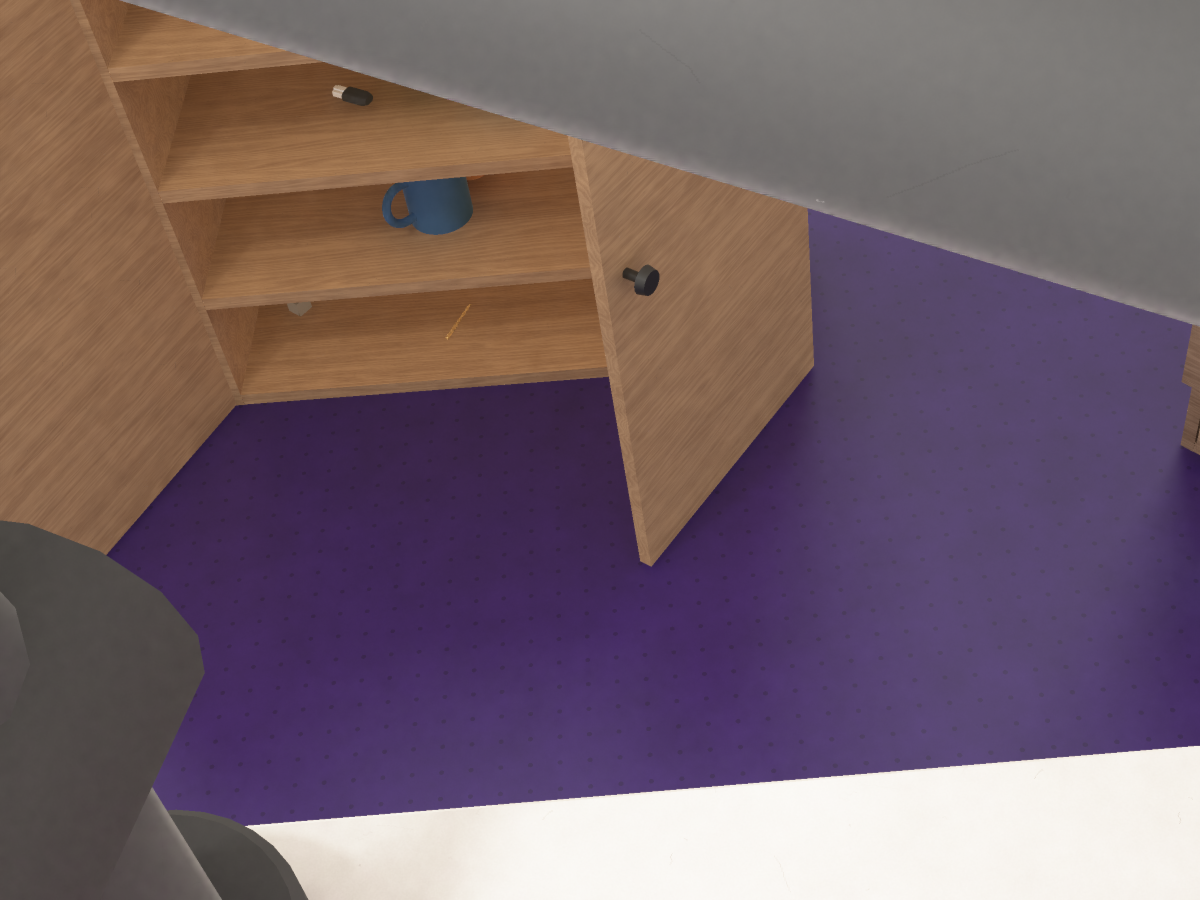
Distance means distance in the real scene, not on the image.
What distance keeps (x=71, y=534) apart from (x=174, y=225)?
1.137 feet

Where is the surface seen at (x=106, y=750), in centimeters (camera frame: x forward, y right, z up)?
(43.9, -12.7, -7.7)

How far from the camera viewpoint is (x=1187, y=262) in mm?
174

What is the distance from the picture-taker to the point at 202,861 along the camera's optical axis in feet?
1.88

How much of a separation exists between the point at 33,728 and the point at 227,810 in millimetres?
1274

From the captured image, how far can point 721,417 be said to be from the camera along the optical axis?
1782mm

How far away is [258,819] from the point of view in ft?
5.37

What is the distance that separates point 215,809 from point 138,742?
125.5 centimetres

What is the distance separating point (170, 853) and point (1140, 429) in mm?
1503

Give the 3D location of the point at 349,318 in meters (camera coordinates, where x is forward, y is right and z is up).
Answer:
(2.065, -0.303, 0.159)

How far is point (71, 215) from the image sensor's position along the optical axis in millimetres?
1680

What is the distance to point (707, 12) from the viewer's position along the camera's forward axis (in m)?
0.17

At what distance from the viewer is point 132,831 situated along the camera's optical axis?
47.3 cm

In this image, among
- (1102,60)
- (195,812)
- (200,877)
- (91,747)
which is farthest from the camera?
(195,812)

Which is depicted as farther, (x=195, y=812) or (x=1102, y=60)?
(x=195, y=812)

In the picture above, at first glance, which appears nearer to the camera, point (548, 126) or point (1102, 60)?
point (1102, 60)

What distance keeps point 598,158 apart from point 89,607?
0.99 m

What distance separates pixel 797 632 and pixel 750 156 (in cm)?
154.8

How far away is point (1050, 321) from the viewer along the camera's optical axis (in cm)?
194.2

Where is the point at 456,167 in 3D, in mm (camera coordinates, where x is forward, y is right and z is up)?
(1742, -146, 288)

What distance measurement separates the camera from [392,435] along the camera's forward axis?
1.95 m

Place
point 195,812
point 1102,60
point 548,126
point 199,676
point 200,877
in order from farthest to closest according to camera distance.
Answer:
point 195,812, point 200,877, point 199,676, point 548,126, point 1102,60

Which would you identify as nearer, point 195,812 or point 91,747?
point 91,747
